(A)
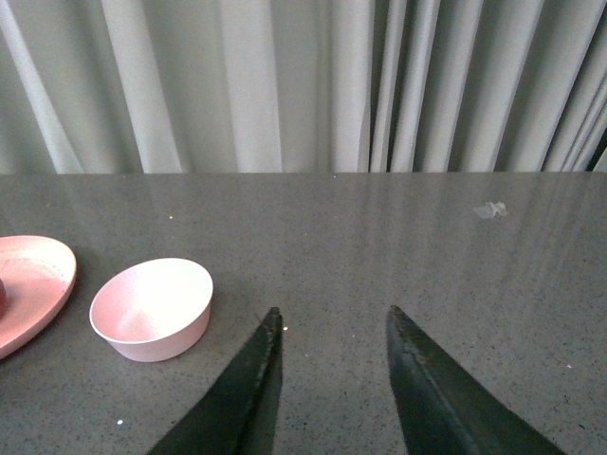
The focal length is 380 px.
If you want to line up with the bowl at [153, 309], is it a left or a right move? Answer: left
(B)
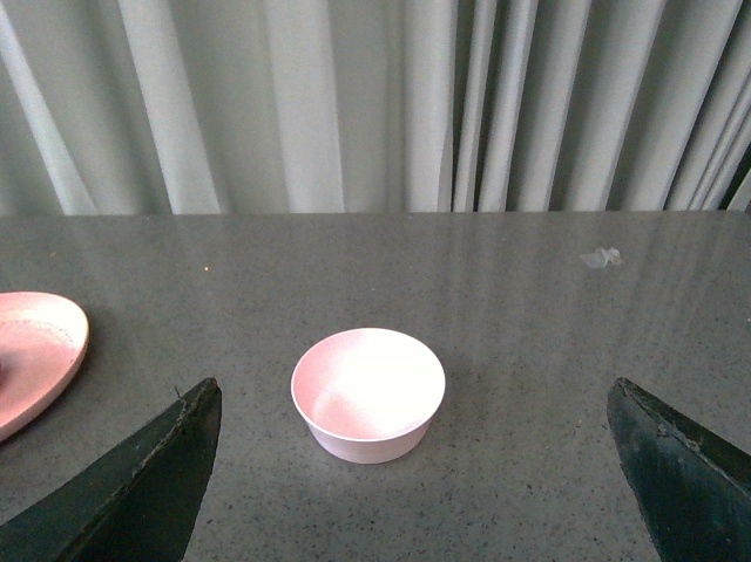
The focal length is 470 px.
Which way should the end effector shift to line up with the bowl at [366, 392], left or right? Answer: left
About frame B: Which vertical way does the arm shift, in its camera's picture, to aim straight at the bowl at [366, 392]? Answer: down
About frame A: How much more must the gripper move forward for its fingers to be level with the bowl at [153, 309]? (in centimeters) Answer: 24.1
